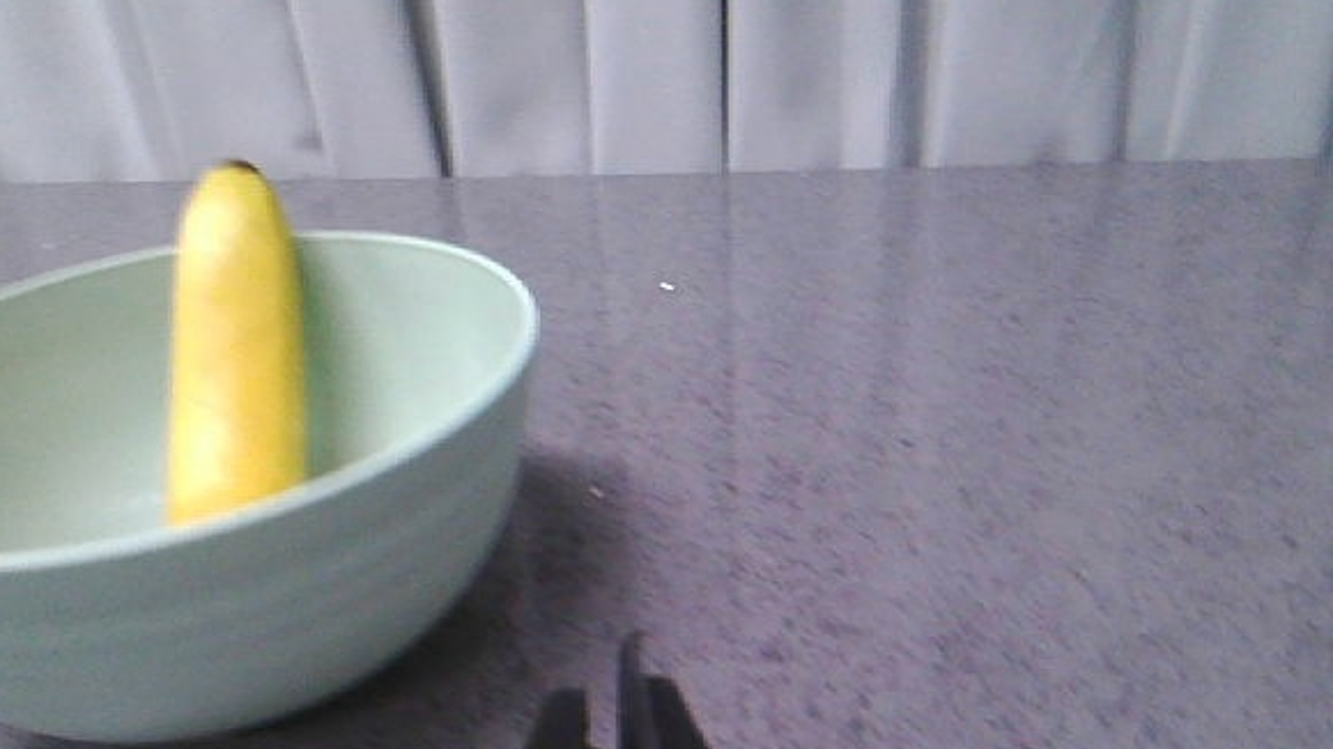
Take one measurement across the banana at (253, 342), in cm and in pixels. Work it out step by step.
Actual size ≈ 3.8 cm
Edges: (173, 342), (302, 342)
Size in the image = 302 − 173 = 129 px
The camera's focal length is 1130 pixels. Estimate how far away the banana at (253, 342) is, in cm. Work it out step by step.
Depth = focal length × actual size / size in the image = 1130 × 3.8 / 129 = 33.3 cm
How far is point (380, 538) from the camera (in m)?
0.254
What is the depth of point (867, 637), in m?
0.325
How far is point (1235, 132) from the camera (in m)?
0.658
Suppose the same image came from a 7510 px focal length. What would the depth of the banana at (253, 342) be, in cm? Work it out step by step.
Depth = focal length × actual size / size in the image = 7510 × 3.8 / 129 = 221.2 cm
